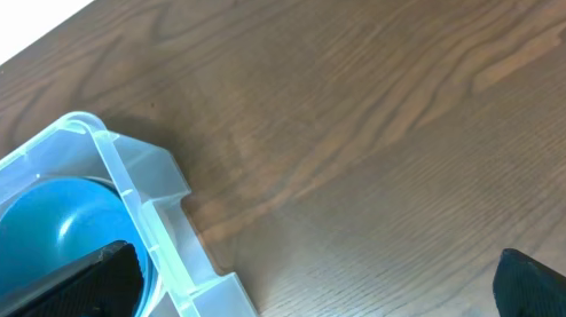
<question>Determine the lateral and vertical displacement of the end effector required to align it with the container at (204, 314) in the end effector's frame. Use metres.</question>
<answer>It's 0.089m left and 0.186m down in the gripper's frame.</answer>
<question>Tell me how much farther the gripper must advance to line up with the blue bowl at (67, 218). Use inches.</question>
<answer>9.5in ahead.</answer>
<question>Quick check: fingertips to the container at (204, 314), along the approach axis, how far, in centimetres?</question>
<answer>Looks like 14.6cm.</answer>
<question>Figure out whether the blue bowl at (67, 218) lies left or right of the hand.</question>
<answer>Confirmed: left.</answer>
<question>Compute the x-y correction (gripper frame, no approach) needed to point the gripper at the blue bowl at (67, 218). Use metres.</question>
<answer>Go 0.256m left and 0.161m down.</answer>
